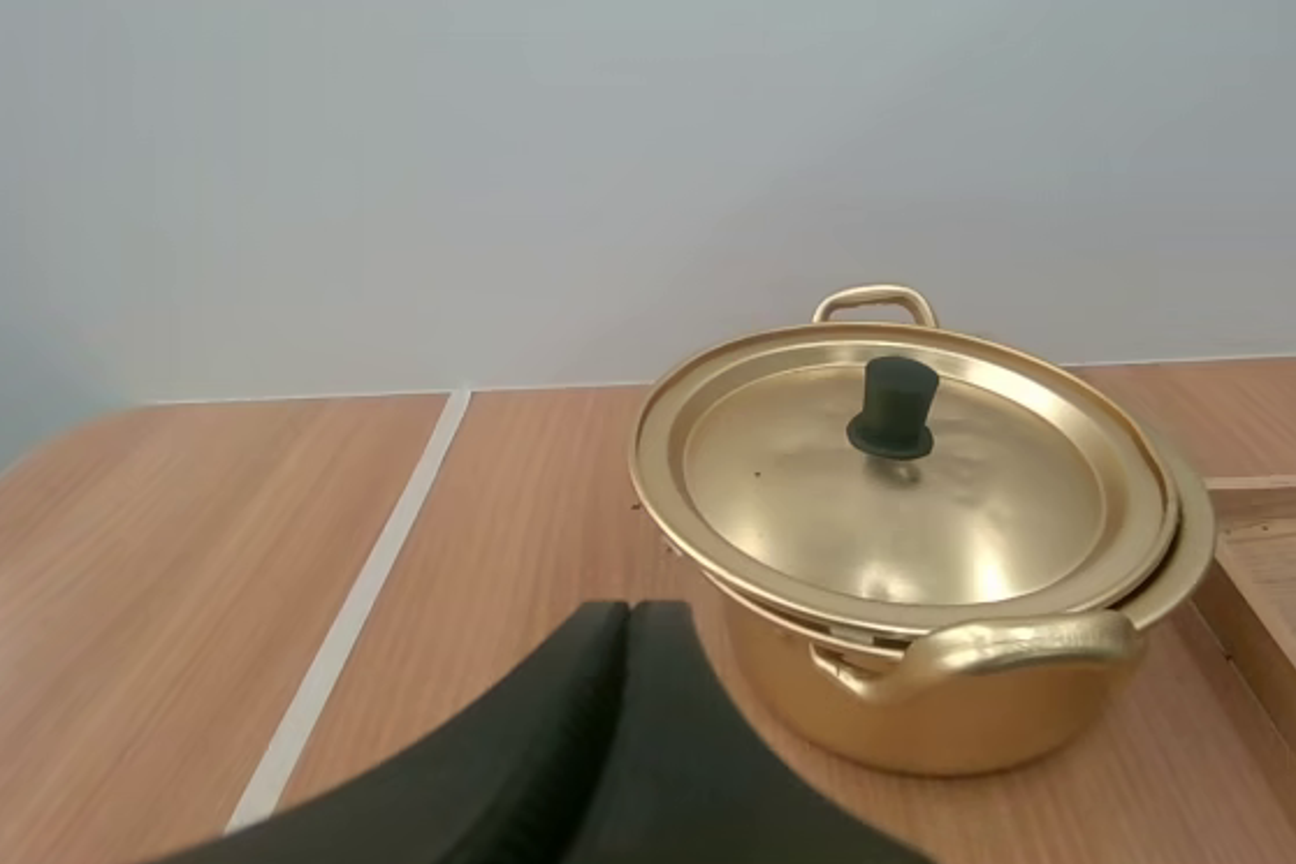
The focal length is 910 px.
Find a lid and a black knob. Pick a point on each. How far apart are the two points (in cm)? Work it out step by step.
Lid: pixel (877, 476), depth: about 27.5 cm
Black knob: pixel (891, 429), depth: about 27.8 cm
Difference in the image plane: about 1.5 cm
Depth difference = 27.8 - 27.5 = 0.3 cm
Distance = sqrt(difference in the image plane^2 + depth difference^2) = sqrt(1.5^2 + 0.3^2) = 1.5 cm
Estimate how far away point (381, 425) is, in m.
0.477
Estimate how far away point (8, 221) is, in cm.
45.4
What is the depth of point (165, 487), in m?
0.431
